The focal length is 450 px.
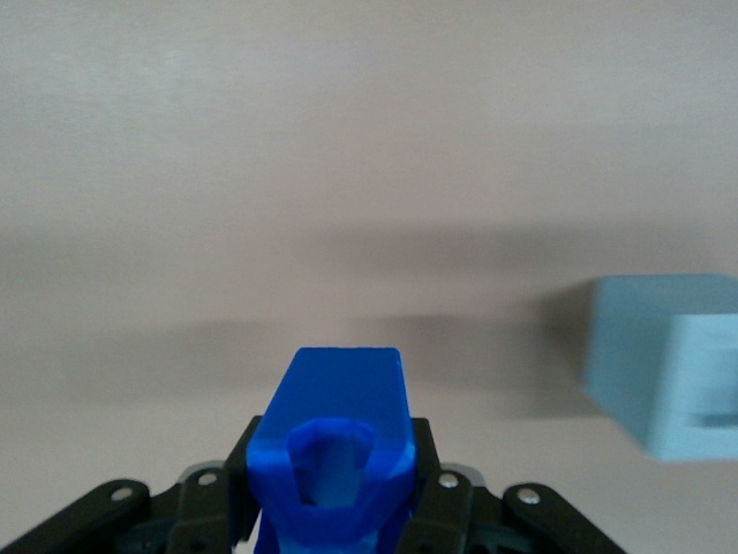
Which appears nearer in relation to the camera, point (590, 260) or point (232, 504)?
point (232, 504)

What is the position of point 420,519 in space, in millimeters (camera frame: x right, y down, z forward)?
(9, 48, 87)

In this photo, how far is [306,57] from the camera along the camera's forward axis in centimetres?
26.0

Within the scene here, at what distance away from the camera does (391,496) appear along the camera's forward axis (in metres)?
0.117

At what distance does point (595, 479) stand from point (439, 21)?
35.5 cm

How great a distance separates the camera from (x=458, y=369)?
1.049 ft

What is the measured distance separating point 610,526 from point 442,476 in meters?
0.354

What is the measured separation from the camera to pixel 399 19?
25.8cm

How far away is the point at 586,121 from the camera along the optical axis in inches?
11.02

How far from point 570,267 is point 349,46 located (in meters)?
0.202

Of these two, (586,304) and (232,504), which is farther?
(586,304)

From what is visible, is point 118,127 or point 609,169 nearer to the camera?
point 118,127

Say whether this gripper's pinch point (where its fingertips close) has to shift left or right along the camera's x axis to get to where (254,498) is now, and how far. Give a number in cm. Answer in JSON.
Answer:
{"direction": "left", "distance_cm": 2.3}

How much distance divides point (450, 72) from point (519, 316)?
16.8 centimetres

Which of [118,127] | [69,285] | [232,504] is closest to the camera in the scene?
[232,504]

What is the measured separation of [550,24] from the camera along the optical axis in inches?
10.39

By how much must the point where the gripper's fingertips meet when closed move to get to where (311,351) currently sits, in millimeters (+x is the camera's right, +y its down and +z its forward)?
(-17, -21, 38)

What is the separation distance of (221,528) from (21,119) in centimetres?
28.8

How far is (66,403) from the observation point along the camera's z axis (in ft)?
1.008

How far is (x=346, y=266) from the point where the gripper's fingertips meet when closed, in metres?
0.153

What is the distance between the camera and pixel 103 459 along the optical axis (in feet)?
1.051

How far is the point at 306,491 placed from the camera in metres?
0.122

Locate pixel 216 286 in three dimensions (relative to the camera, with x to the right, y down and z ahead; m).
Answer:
(-0.104, 0.006, 0.292)

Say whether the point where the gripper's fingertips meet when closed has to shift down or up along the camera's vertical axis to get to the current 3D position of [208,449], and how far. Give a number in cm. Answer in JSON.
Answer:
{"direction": "down", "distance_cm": 7.3}

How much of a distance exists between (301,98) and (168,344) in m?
0.184

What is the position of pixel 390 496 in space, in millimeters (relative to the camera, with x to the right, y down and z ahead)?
(4, 58, 117)

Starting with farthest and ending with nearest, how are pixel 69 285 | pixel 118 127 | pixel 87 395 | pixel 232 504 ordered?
pixel 87 395 > pixel 69 285 > pixel 118 127 > pixel 232 504
